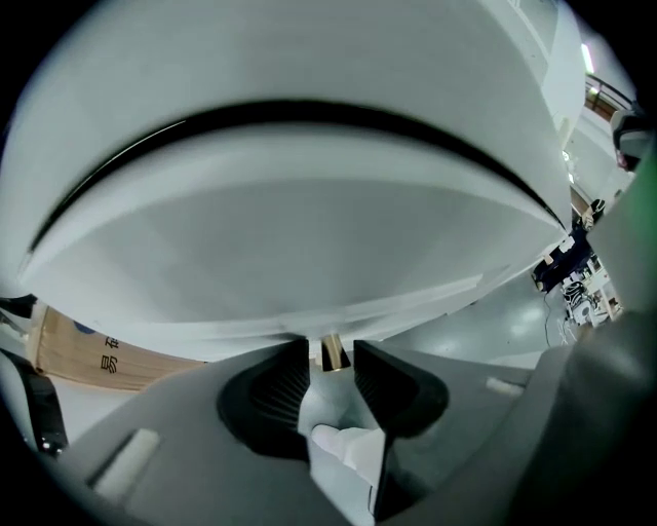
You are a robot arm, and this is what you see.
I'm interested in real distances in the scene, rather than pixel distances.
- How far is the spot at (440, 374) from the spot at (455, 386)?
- 0.8 centimetres
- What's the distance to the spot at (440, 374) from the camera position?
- 4.4 centimetres
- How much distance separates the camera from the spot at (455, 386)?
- 3.5 centimetres
